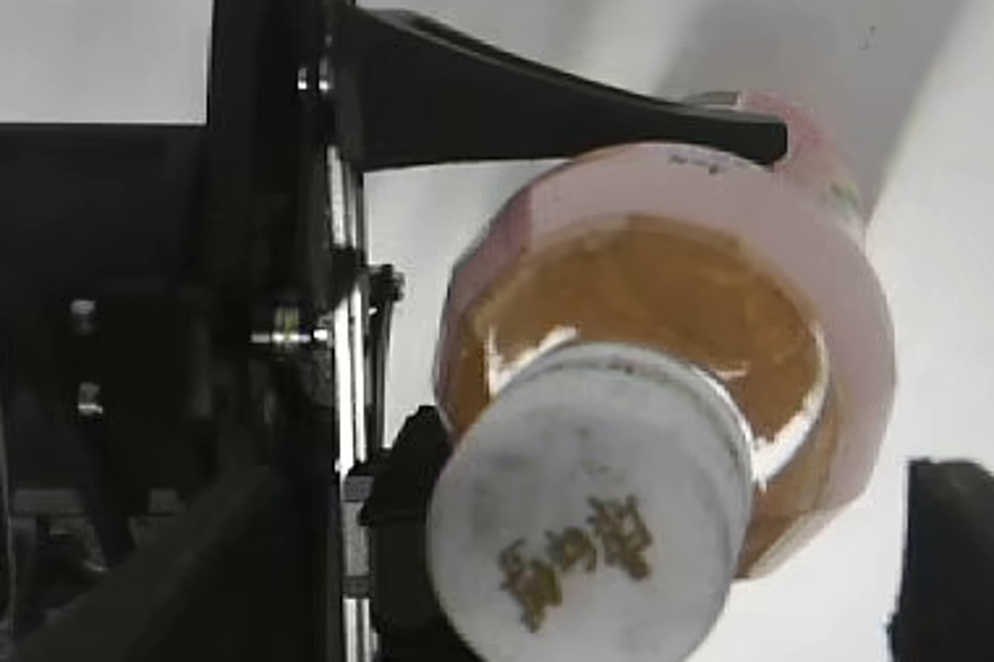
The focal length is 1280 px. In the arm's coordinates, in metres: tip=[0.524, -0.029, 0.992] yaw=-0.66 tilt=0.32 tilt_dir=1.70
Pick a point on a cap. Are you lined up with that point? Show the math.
Cap: at (587, 519)
Where the gripper would land: (598, 561)
Error right in the image ≈ 0.001 m
Error up in the image ≈ 0.007 m
Image right, in the arm's axes = (cos(yaw), sin(yaw)) = (cos(-0.66), sin(-0.66)) = (0.790, -0.613)
Image up, in the arm's axes = (-sin(yaw), cos(yaw)) = (0.613, 0.790)
Move = error right × image right + error up × image up = 0.001 × (0.790, -0.613) + 0.007 × (0.613, 0.790) = (0.005, 0.005) m
Target = tip + move = (0.524, -0.029) + (0.005, 0.005) = (0.529, -0.024) m
Distance to move = √(0.005² + 0.005²) = 0.007 m
Lined up (within 0.02 m)? 0.007 < 0.02, so yes
